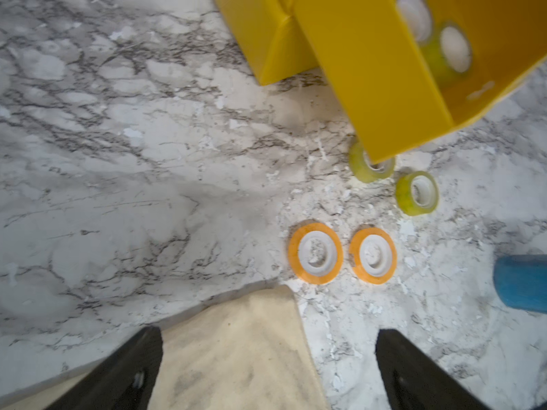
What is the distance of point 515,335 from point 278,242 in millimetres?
326

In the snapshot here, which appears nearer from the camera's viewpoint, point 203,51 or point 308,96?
point 203,51

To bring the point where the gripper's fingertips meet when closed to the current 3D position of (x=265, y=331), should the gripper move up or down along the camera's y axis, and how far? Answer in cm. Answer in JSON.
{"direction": "down", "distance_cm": 4.6}

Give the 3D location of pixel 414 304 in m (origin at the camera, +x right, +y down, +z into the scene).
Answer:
(0.153, 0.101, 0.250)

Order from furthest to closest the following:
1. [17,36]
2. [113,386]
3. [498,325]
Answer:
[498,325] > [17,36] > [113,386]

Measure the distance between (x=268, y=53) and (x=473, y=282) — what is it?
334 mm

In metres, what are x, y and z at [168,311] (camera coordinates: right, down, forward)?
(-0.083, 0.079, 0.178)

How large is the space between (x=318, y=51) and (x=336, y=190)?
0.126m

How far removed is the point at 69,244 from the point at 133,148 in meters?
0.083

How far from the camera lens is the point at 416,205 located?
9.95 inches

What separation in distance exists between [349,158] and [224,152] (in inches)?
5.36

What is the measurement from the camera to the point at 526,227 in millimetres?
332

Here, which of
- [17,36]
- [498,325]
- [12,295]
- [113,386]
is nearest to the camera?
[113,386]

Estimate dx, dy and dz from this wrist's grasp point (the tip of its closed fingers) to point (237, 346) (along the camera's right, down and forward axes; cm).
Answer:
(-2.7, 5.4, 8.7)

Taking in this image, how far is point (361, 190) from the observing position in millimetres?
257

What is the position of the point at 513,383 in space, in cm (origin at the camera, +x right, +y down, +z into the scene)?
(28.3, 19.7, 27.3)

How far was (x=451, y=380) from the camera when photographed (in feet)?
0.212

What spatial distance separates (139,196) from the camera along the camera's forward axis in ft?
0.611

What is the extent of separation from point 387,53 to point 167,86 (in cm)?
18.1

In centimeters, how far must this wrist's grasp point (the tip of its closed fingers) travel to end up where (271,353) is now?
11.2

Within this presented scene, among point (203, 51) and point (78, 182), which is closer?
point (78, 182)

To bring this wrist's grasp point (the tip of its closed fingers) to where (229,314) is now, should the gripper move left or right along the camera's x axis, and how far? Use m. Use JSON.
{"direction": "left", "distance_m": 0.033}

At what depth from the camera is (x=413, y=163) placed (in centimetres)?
28.8

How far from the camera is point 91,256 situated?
16.9cm

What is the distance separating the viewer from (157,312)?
6.92 inches

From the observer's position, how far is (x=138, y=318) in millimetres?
171
